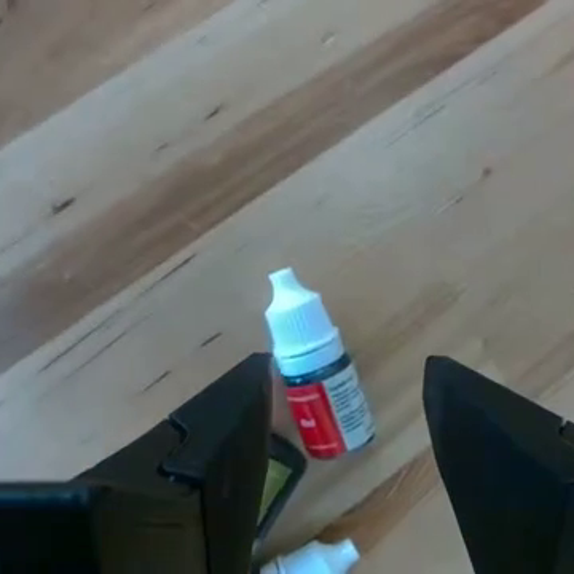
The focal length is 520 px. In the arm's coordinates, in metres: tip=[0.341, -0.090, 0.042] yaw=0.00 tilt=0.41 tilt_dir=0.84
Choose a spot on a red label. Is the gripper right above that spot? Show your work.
Red label: pixel (308, 397)
Where the gripper would land: (333, 368)
Offset right in the image ~ -0.006 m
Offset up in the image ~ -0.007 m
Image right, in the arm's axes = (cos(yaw), sin(yaw)) = (cos(0.00), sin(0.00)) = (1.000, 0.000)
Image up, in the arm's axes = (-sin(yaw), cos(yaw)) = (0.000, 1.000)
Move = offset right * image right + offset up * image up = -0.006 * (1.000, 0.000) + (-0.007) * (0.000, 1.000) = (-0.006, -0.007) m
Goal = tip + move = (0.341, -0.090) + (-0.006, -0.007) = (0.335, -0.097) m
Length of the move = sqrt((-0.006)**2 + (-0.007)**2) = 0.009 m
Lined up (within 0.02 m)? 0.009 < 0.02, so yes
